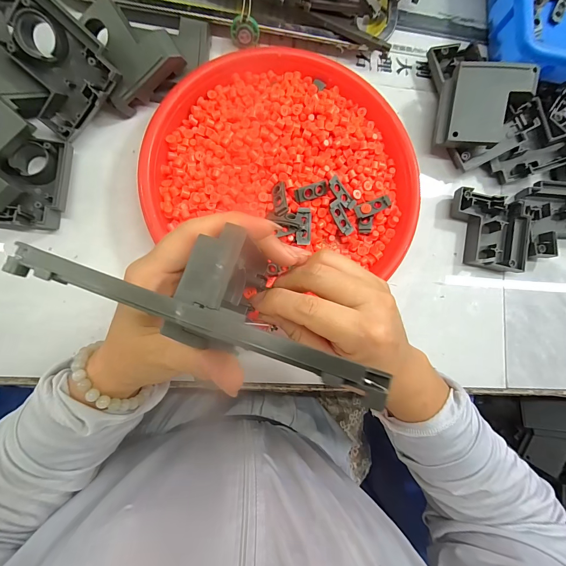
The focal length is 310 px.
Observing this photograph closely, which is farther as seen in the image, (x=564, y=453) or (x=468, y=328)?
(x=564, y=453)

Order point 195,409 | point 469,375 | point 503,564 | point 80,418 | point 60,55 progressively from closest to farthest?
point 80,418
point 503,564
point 60,55
point 469,375
point 195,409

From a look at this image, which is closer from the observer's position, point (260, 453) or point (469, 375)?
point (260, 453)

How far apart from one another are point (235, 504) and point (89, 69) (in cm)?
35.9

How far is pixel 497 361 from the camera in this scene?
331 mm

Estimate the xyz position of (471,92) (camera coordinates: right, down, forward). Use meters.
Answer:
(0.184, -0.186, 0.301)

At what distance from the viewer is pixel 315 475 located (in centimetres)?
24.3

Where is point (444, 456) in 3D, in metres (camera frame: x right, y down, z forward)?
(0.123, 0.132, 0.234)

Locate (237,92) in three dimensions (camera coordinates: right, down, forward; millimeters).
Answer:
(-43, -181, 291)

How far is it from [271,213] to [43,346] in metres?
0.236

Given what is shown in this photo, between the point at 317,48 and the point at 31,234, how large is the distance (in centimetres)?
34.2

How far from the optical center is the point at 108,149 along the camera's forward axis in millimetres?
292

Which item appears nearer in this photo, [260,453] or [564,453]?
[260,453]

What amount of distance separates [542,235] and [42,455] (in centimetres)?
49.6

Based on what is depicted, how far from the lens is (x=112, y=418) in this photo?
0.647 feet

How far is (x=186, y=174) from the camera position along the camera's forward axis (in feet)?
0.906

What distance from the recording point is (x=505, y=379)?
329 mm

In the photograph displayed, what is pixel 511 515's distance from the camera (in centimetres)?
23.9

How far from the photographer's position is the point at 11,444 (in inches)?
7.89

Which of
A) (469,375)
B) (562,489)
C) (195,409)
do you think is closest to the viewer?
(469,375)

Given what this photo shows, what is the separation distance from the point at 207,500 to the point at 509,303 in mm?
348

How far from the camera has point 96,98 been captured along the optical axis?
0.865 feet

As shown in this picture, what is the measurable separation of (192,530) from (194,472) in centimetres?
5.2
